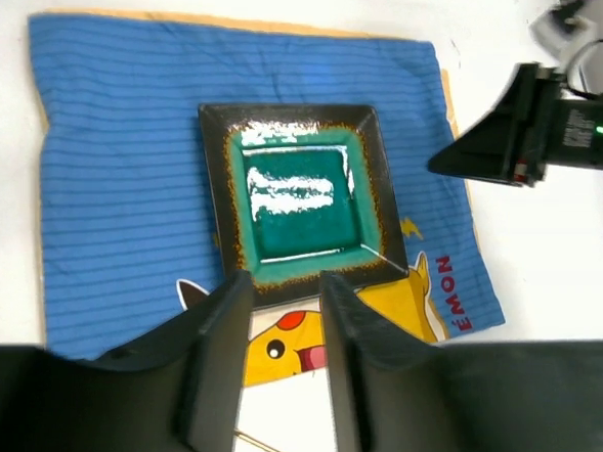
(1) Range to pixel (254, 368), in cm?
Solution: 37.9 centimeters
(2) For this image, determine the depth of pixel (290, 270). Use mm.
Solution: 408 millimeters
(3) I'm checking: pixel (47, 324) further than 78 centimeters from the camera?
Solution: no
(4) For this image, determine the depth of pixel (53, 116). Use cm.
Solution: 34.7 centimeters
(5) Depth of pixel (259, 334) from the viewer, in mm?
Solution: 391 millimeters
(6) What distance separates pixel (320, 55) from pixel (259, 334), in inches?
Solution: 12.6 inches
